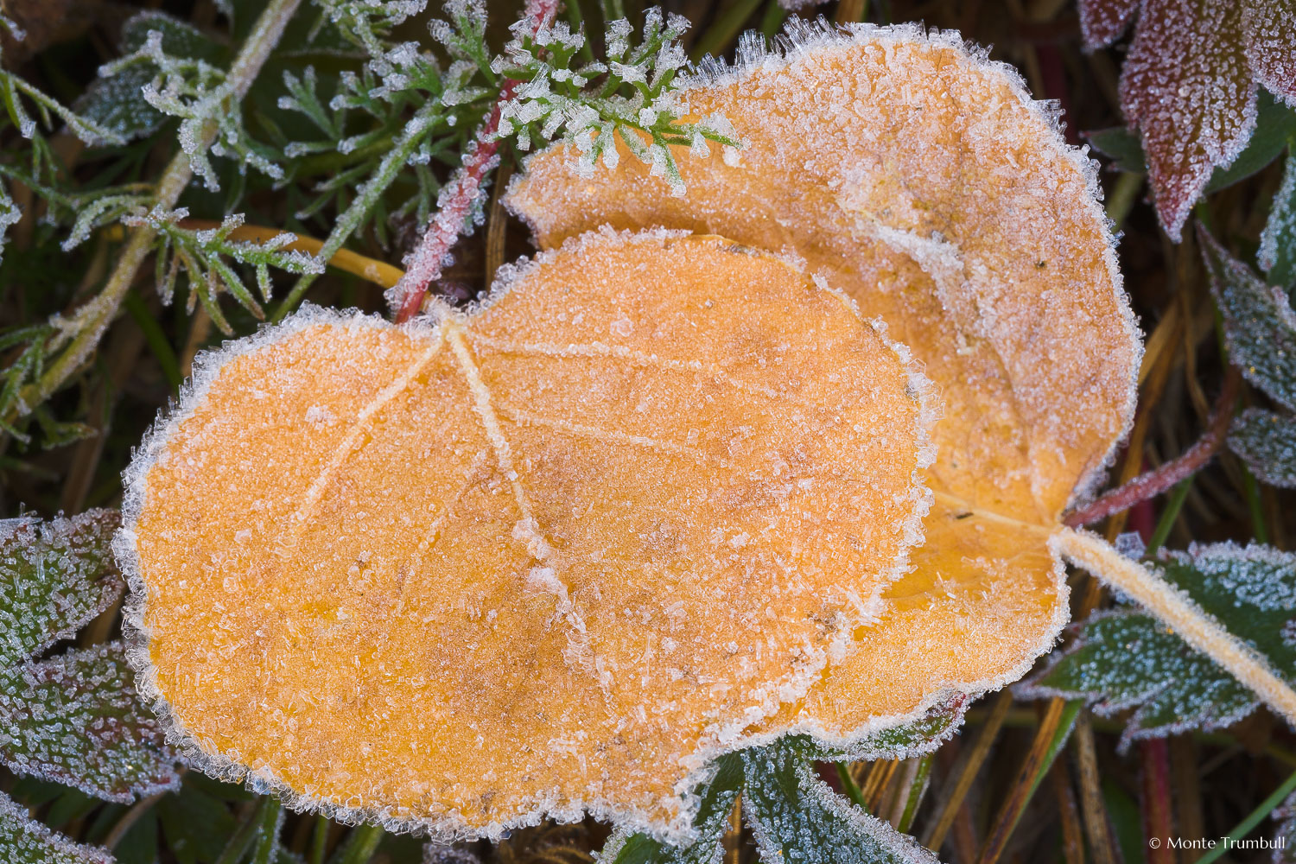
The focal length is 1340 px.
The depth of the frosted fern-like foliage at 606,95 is 7 centimetres.
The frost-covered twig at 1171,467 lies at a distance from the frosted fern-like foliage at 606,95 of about 5 centimetres.
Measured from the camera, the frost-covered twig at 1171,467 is 9 centimetres away.
